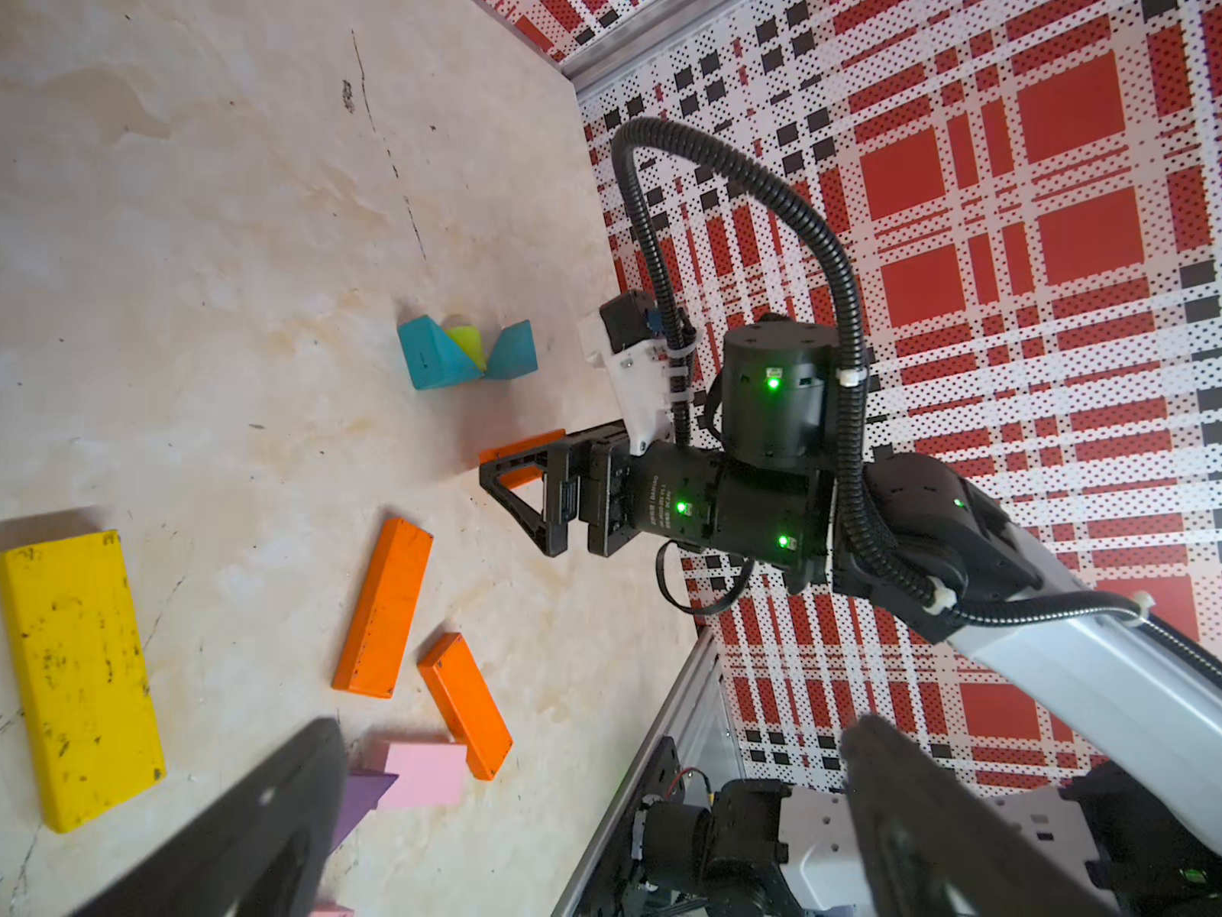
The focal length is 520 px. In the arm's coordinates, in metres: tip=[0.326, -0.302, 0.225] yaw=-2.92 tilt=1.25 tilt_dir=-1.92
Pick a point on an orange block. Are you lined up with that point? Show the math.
Orange block: at (368, 670)
Going straight down, the gripper lands at: (143, 736)
Gap right in the picture: about 0.090 m
Gap up in the picture: about 0.027 m
Picture right, in the arm's axes = (cos(yaw), sin(yaw)) = (cos(-2.92), sin(-2.92)) = (-0.976, -0.220)
Picture up, in the arm's axes = (-sin(yaw), cos(yaw)) = (0.220, -0.976)
Move = gap right * picture right + gap up * picture up = 0.090 * (-0.976, -0.220) + 0.027 * (0.220, -0.976) = (-0.082, -0.046) m
New position = tip + move = (0.326, -0.302) + (-0.082, -0.046) = (0.244, -0.348) m
Length of the move = sqrt((-0.082)^2 + (-0.046)^2) = 0.094 m
Lined up (within 0.02 m)? 0.094 >= 0.02, so no
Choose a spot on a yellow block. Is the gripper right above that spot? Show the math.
Yellow block: at (63, 581)
Going straight down, the gripper lands at: (143, 736)
Gap right in the picture: about -0.038 m
Gap up in the picture: about 0.044 m
Picture right, in the arm's axes = (cos(yaw), sin(yaw)) = (cos(-2.92), sin(-2.92)) = (-0.976, -0.220)
Picture up, in the arm's axes = (-sin(yaw), cos(yaw)) = (0.220, -0.976)
Move = gap right * picture right + gap up * picture up = -0.038 * (-0.976, -0.220) + 0.044 * (0.220, -0.976) = (0.047, -0.035) m
New position = tip + move = (0.326, -0.302) + (0.047, -0.035) = (0.373, -0.337) m
Length of the move = sqrt(0.047^2 + (-0.035)^2) = 0.059 m
Lined up (within 0.02 m)? 0.059 >= 0.02, so no
